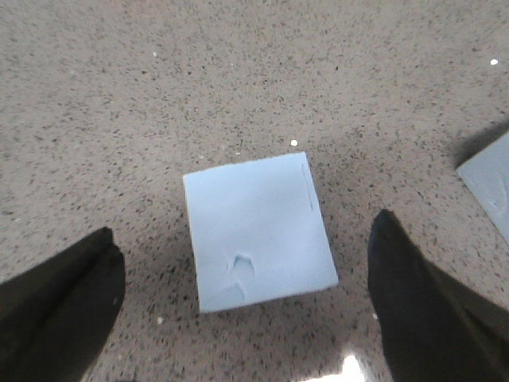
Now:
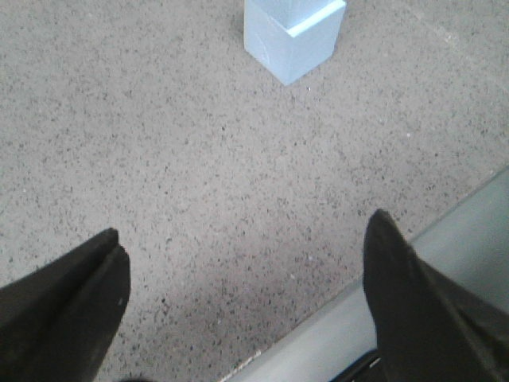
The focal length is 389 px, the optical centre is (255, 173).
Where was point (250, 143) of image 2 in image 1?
hidden
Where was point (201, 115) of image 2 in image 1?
hidden
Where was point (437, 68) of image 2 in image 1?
out of view
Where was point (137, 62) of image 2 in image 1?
hidden
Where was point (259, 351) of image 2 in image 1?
out of view
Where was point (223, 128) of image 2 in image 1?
hidden
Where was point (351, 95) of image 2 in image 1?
out of view
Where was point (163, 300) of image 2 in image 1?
out of view
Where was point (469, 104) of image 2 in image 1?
out of view
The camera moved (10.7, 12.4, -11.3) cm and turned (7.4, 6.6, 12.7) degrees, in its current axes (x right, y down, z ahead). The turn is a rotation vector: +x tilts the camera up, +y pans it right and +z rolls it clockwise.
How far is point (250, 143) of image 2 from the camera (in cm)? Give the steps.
Match in image 1: hidden, so can't triangulate
Depth by eye: about 32.3 cm
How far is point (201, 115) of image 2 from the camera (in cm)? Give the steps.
Match in image 1: hidden, so can't triangulate
Depth by eye: about 33.5 cm
